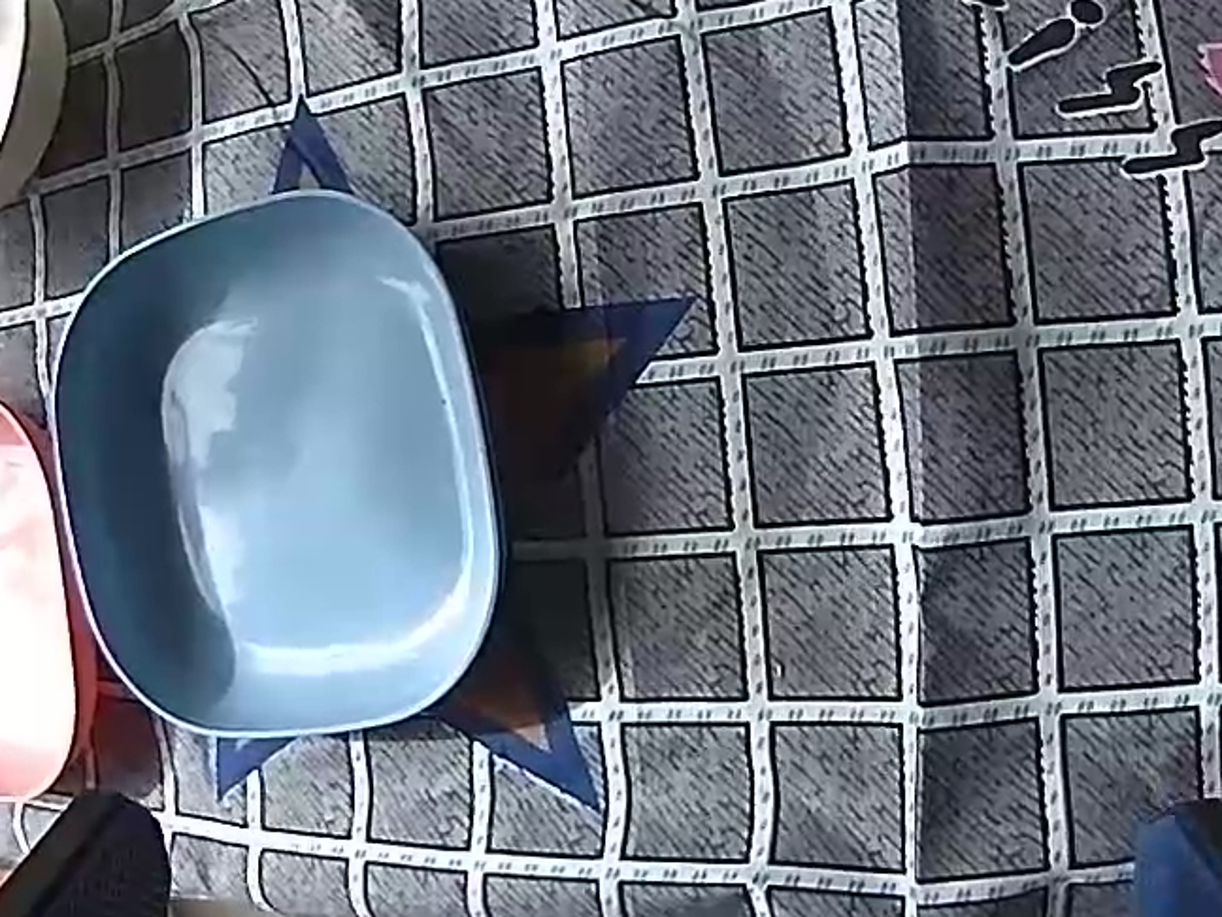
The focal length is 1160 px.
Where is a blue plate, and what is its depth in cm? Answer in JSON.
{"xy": [270, 433], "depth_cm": 32.9}
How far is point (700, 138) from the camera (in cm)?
28.6
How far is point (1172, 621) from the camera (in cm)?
25.4
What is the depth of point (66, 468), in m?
0.328
